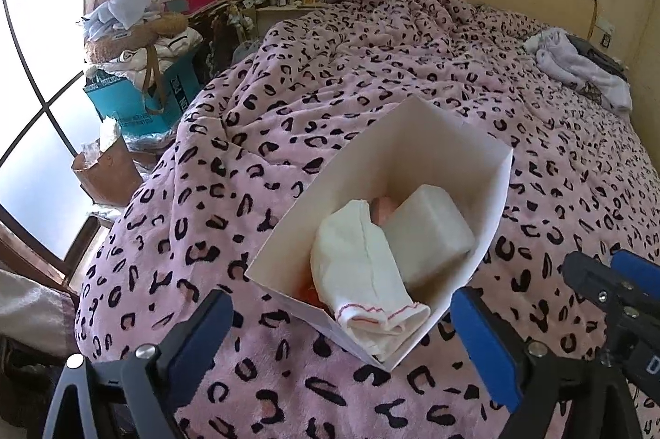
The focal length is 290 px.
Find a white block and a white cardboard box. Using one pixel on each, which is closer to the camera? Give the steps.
White block: at (427, 232), depth ≈ 20.9 cm
White cardboard box: at (399, 160), depth ≈ 27.4 cm
Depths: 20.9 < 27.4
Closer: white block
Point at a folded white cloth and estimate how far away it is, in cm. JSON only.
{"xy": [360, 266], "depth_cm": 19.8}
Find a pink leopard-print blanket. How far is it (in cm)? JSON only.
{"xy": [397, 53], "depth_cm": 74.1}
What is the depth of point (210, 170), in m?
0.422
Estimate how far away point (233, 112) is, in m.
0.508
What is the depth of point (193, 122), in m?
0.452
